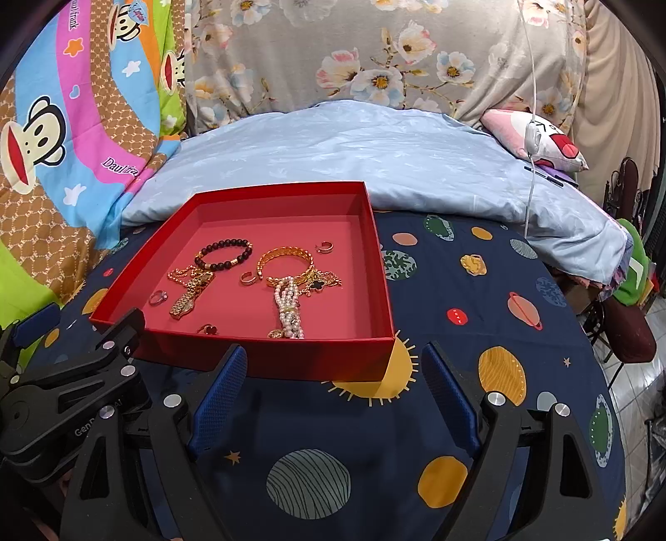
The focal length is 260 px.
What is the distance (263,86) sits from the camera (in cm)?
81.7

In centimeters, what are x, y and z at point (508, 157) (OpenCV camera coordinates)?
(55.6, -39.3, 61.9)

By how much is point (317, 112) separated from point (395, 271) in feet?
2.960

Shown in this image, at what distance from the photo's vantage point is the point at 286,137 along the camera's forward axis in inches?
24.12

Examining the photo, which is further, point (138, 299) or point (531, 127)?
point (531, 127)

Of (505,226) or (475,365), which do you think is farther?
(505,226)

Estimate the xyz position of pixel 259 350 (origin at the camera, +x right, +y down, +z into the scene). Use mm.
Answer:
(-43, 40, 140)

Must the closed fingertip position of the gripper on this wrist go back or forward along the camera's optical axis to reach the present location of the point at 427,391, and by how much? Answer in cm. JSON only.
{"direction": "forward", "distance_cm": 2.7}

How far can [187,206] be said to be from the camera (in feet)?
0.982

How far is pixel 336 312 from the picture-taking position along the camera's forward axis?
0.696ft

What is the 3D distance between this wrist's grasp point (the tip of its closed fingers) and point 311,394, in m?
0.051

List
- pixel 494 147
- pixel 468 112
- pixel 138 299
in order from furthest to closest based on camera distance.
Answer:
pixel 468 112 > pixel 494 147 > pixel 138 299

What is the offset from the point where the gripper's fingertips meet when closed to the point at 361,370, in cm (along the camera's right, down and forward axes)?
(1.6, 2.0, 2.4)

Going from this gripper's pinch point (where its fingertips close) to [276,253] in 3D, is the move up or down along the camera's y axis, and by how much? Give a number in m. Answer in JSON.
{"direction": "up", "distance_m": 0.065}

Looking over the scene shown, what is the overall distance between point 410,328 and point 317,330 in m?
0.074

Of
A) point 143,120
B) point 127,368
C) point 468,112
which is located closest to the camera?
point 127,368

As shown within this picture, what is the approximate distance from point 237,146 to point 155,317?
0.524 metres

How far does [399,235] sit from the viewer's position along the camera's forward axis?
0.305 m

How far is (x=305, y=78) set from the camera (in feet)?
2.627

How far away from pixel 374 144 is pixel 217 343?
0.562 metres

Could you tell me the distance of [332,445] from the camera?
0.132 m

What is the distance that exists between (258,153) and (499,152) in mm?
739

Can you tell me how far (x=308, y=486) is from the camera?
113 mm

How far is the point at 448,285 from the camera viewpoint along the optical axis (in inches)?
9.29

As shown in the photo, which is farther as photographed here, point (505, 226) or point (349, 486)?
point (505, 226)

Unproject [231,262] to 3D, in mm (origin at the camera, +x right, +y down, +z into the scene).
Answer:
(-110, -19, 260)

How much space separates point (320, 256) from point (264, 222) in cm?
11.0
